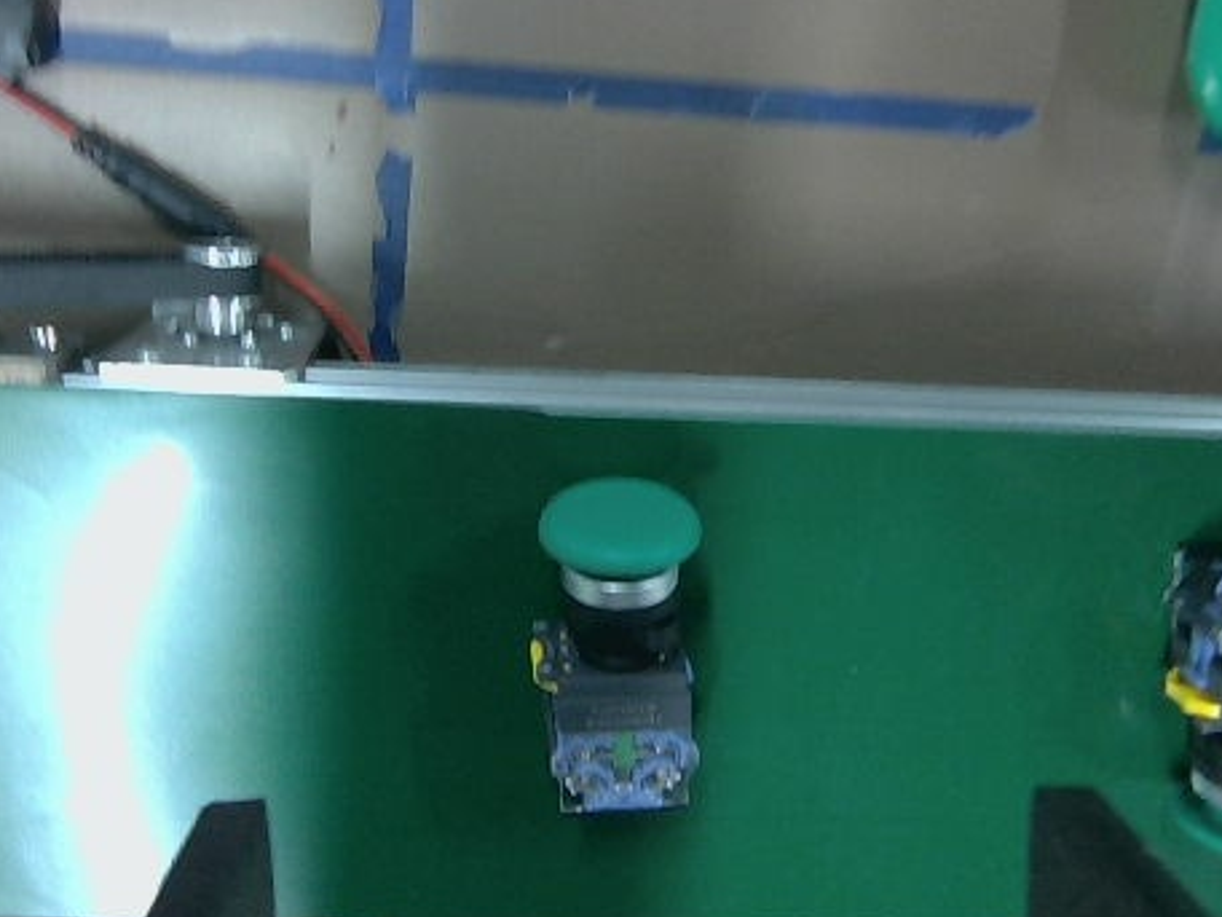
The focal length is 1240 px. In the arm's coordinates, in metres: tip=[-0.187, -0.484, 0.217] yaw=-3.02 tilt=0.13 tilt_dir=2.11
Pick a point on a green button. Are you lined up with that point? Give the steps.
Green button: at (617, 529)
Spot straight below the gripper: (564, 470)
Error right in the picture: about 0.012 m
Error up in the picture: about -0.014 m
Picture right, in the arm's axes = (cos(yaw), sin(yaw)) = (cos(-3.02), sin(-3.02)) = (-0.993, -0.121)
Picture up, in the arm's axes = (-sin(yaw), cos(yaw)) = (0.121, -0.993)
Move = error right * picture right + error up * picture up = 0.012 * (-0.993, -0.121) + (-0.014) * (0.121, -0.993) = (-0.014, 0.012) m
New position = tip + move = (-0.187, -0.484) + (-0.014, 0.012) = (-0.201, -0.472) m
Length of the move = sqrt((-0.014)^2 + 0.012^2) = 0.018 m
Lined up (within 0.02 m)? 0.018 < 0.02, so yes
